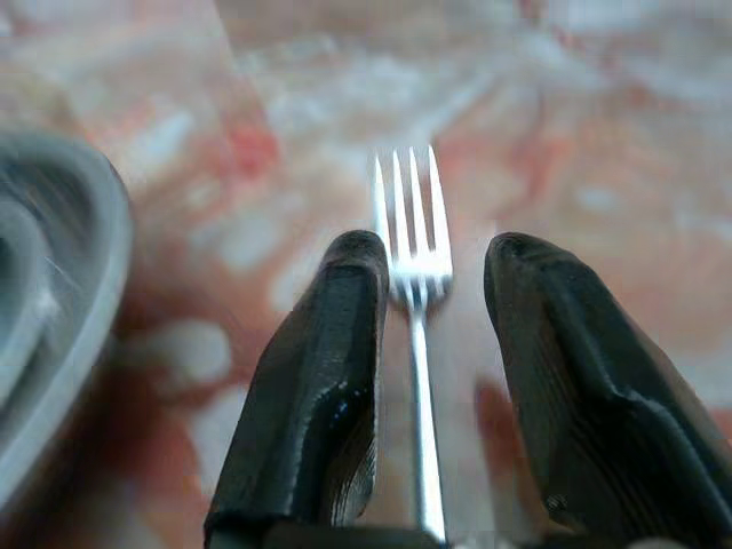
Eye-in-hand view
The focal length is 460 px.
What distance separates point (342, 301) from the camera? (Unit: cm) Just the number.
6.7
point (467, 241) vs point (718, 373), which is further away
point (467, 241)
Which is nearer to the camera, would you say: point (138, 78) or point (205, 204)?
point (205, 204)
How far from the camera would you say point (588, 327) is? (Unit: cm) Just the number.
6.2
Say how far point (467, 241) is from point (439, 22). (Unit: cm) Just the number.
21.5
